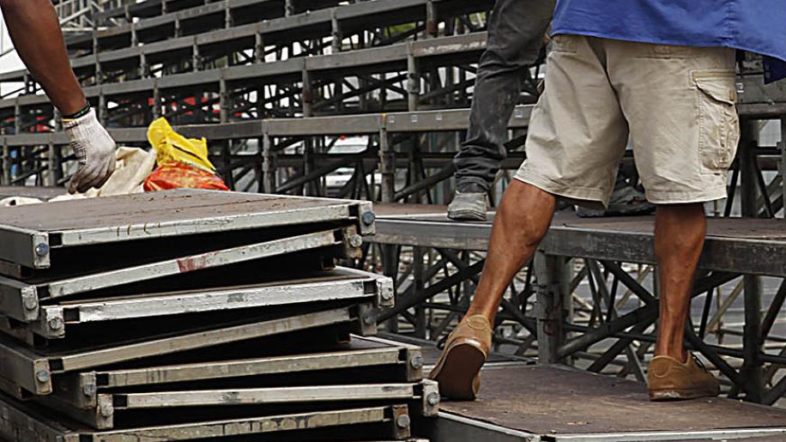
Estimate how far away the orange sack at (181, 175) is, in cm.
828.1
